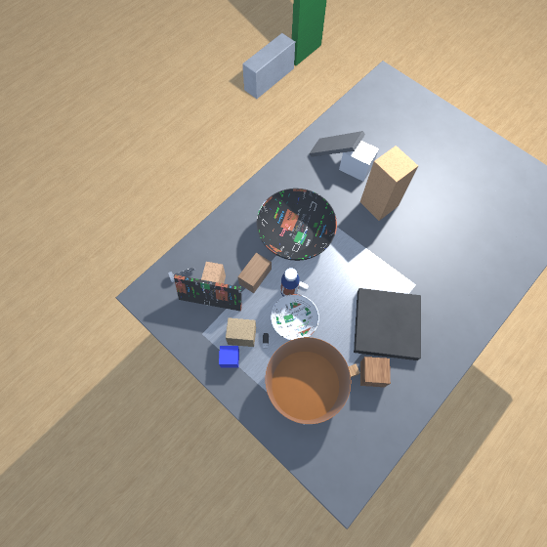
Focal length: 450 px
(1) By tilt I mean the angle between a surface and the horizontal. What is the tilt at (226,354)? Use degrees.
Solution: about 0 degrees
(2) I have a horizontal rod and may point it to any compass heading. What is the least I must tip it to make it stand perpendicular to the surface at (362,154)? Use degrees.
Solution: about 89 degrees
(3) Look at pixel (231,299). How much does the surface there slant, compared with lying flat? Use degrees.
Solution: about 76 degrees
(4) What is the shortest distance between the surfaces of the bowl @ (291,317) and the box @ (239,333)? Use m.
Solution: about 0.04 meters
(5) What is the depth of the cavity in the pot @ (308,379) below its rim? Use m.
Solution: about 0.08 meters
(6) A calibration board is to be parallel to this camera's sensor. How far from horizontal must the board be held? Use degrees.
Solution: about 22 degrees
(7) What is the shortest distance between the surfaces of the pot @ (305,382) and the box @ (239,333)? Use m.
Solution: about 0.06 meters
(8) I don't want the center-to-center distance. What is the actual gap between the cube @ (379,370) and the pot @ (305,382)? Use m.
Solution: about 0.04 meters
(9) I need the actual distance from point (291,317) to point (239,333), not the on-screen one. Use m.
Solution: about 0.16 meters
